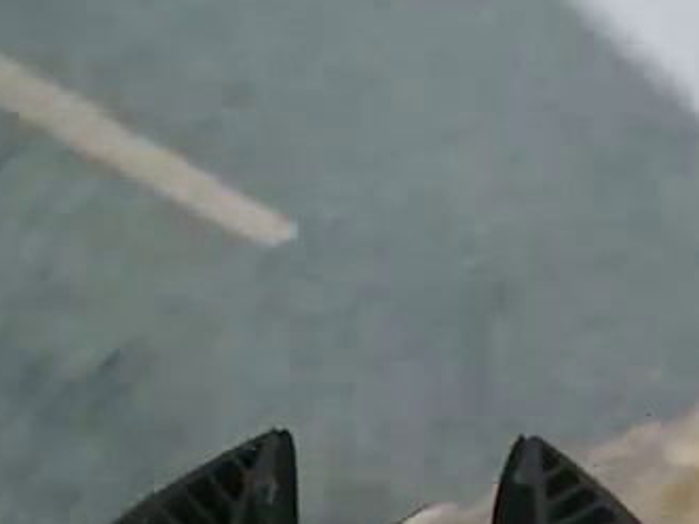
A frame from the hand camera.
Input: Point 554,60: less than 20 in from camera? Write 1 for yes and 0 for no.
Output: 1
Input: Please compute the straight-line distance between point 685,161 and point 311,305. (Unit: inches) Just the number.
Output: 7.8
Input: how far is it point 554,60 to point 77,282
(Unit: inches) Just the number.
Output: 9.2
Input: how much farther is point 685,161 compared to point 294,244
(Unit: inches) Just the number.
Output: 3.5
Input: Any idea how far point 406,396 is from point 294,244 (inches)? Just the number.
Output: 2.6
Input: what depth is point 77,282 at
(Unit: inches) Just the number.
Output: 11.7
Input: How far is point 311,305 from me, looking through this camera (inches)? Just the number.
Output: 12.7
